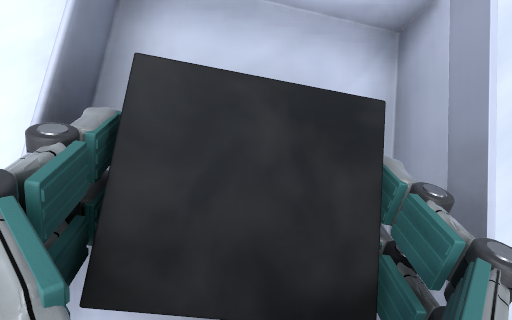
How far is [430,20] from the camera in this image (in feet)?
0.69

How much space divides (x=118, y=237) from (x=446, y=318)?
9.8 centimetres

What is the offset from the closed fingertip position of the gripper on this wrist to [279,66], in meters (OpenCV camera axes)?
(0.021, -0.074, 0.077)

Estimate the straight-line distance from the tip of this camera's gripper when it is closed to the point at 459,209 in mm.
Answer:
103

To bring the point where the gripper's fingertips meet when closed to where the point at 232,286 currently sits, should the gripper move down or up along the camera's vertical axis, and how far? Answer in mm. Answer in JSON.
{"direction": "down", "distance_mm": 31}

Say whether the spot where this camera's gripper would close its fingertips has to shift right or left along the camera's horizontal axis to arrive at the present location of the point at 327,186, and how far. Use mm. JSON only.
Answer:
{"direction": "right", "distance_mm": 33}

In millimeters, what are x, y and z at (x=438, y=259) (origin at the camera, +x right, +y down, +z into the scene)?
(54, 30, 101)

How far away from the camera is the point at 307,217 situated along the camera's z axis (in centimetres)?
12.5

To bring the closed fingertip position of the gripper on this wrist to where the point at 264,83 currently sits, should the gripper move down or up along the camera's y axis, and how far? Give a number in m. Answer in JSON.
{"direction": "up", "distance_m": 0.042}

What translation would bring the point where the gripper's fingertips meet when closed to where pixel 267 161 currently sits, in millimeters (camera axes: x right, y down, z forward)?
(10, -12, -22)

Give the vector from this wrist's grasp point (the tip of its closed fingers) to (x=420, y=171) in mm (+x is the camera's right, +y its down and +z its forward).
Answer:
(100, -6, 47)

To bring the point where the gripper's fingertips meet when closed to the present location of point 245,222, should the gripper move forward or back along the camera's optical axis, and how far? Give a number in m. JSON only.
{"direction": "back", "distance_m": 0.028}

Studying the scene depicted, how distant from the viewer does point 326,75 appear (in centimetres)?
23.0

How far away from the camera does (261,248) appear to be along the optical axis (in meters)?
0.12

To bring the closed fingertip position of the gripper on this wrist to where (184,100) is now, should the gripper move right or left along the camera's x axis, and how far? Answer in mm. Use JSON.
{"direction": "left", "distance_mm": 21}

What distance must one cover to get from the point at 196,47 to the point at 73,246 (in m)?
0.15

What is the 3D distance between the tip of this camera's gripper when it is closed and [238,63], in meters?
0.10

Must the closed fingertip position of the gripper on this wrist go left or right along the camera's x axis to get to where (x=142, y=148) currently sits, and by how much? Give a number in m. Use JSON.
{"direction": "left", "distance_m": 0.034}

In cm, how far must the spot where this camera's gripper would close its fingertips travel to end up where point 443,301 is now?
11.0

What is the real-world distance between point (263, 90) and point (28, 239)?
0.300 feet
